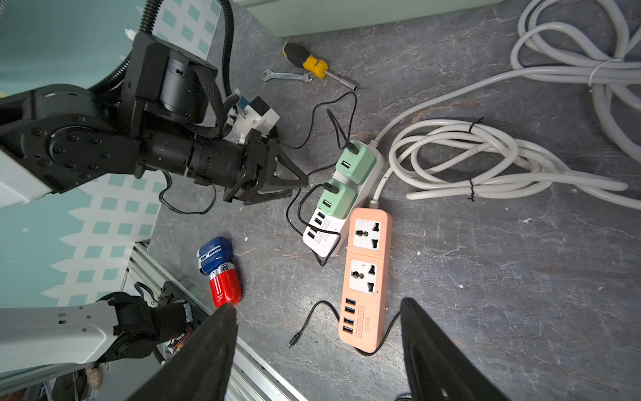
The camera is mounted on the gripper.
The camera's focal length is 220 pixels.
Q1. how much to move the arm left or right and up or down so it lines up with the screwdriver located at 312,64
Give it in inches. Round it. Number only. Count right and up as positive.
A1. 0, 4

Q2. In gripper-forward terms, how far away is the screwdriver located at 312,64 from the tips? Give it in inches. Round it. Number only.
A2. 15

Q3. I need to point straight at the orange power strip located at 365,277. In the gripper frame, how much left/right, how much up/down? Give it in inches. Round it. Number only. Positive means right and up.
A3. 2, -5

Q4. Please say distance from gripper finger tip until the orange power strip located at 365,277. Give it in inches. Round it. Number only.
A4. 8

